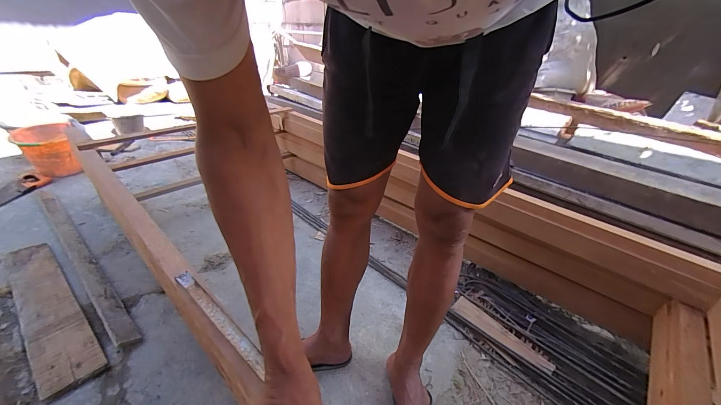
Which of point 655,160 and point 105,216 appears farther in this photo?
point 105,216

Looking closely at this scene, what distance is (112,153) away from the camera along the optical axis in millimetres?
1750

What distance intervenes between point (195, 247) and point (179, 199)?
1.296 feet

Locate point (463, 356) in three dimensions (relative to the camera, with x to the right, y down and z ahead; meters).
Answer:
(0.290, 0.434, 0.855)

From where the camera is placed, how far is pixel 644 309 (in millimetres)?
832

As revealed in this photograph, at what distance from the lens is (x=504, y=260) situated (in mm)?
1073

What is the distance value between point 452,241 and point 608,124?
966 millimetres

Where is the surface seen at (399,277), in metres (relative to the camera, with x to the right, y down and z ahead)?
(0.140, 0.272, 1.104)

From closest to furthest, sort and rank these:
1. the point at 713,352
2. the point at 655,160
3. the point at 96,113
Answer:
1. the point at 713,352
2. the point at 655,160
3. the point at 96,113

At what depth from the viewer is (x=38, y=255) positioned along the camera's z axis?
3.435ft

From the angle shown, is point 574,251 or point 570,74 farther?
point 570,74

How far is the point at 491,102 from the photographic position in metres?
0.477

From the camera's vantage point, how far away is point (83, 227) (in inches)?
48.13

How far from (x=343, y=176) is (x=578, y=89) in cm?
150.8

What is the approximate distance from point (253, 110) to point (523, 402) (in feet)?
3.029

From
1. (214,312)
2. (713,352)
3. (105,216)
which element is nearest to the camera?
(214,312)

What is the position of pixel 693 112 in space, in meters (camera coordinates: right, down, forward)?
(1.508, -0.407, 1.376)

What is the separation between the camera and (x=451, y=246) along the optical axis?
605 mm

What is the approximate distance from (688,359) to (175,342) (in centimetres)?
118.5

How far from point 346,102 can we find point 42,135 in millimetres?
1827

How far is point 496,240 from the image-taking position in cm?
105.1

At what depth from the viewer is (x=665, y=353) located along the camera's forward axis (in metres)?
0.648
